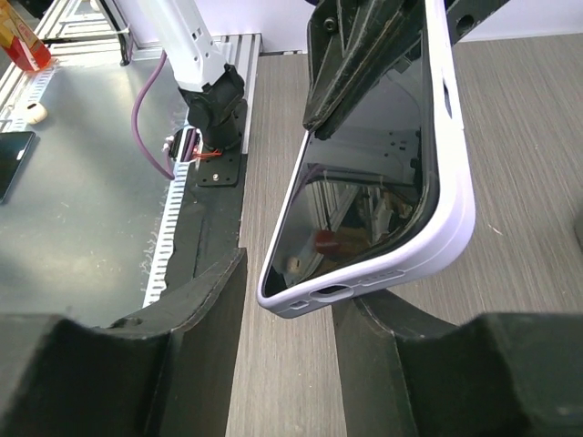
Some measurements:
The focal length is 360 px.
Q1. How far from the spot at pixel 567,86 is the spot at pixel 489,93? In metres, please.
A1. 0.133 metres

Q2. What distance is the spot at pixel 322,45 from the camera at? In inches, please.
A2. 7.7 inches

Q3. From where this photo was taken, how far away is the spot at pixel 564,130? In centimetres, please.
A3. 58.0 centimetres

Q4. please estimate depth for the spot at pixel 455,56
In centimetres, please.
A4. 69.0 centimetres

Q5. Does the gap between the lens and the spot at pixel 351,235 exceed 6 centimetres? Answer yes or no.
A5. yes

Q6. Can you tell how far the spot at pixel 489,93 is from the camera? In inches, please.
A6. 25.1 inches

